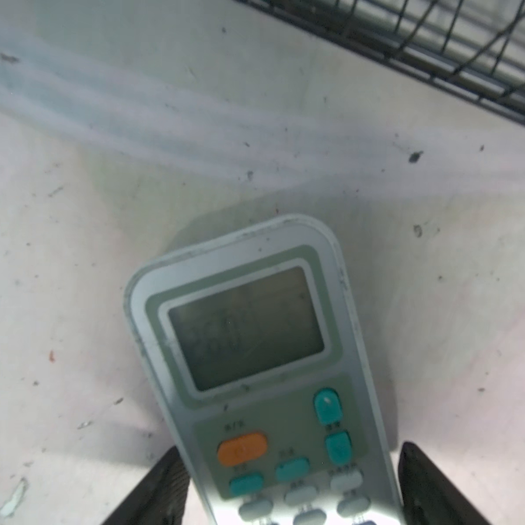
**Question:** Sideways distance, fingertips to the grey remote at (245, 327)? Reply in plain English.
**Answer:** Measured left/right from the fingertips, the grey remote at (245, 327) sits 0.4 in left.

